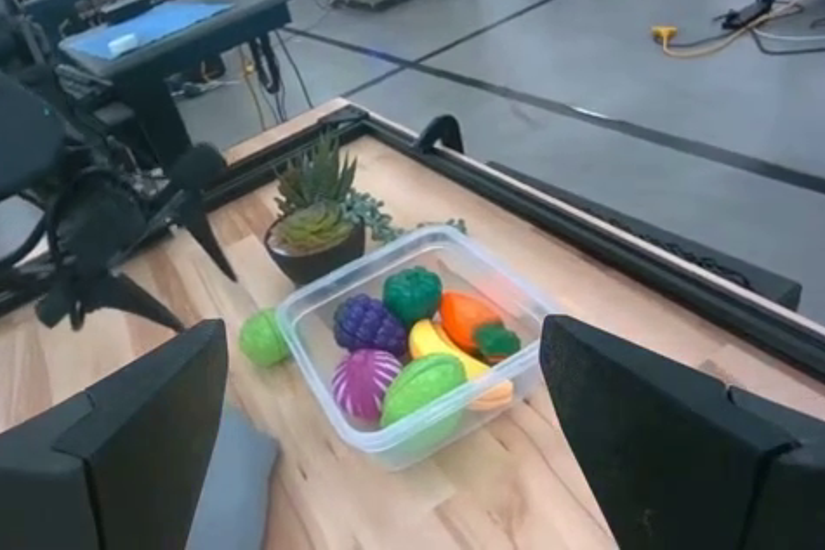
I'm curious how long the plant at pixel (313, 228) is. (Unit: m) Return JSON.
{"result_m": 0.076}

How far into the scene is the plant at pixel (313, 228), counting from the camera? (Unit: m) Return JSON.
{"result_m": 0.527}

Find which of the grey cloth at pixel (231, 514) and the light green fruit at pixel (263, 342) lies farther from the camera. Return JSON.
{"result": "light green fruit"}

